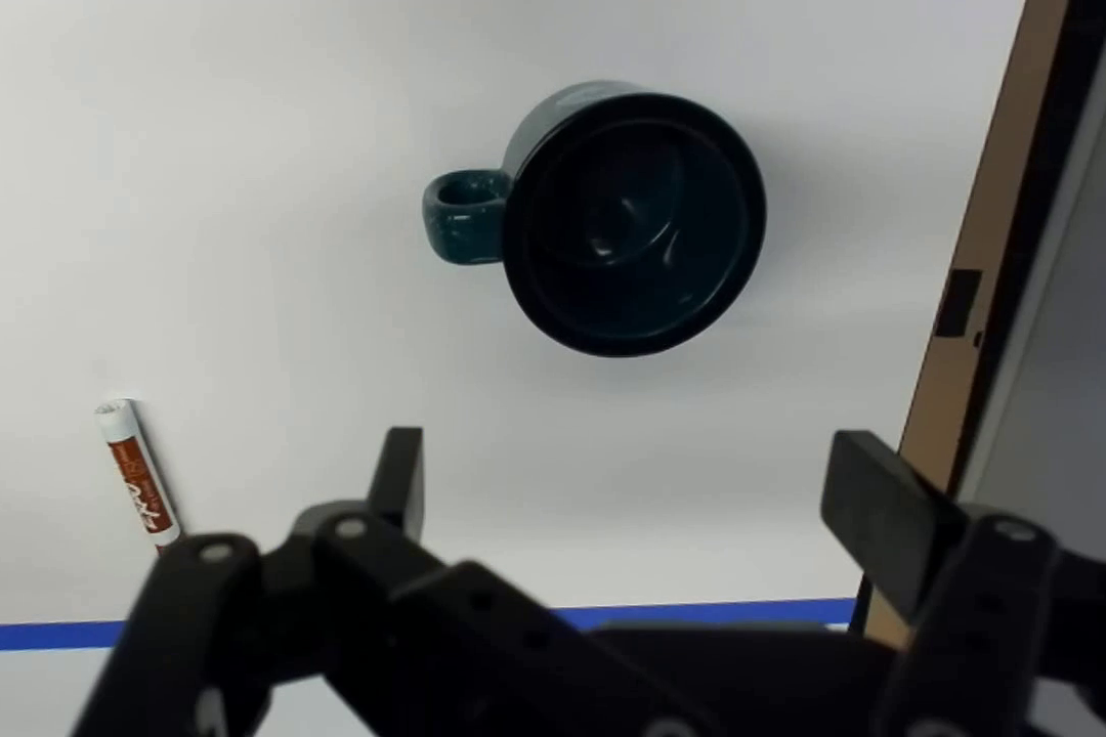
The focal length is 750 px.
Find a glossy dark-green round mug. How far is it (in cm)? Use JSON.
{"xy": [632, 225], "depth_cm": 34.5}
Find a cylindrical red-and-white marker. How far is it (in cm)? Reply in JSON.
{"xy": [140, 480], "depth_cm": 43.5}
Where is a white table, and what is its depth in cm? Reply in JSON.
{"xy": [54, 225], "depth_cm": 37.0}
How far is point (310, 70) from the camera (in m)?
0.339
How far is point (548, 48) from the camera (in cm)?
33.8
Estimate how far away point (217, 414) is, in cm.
42.5
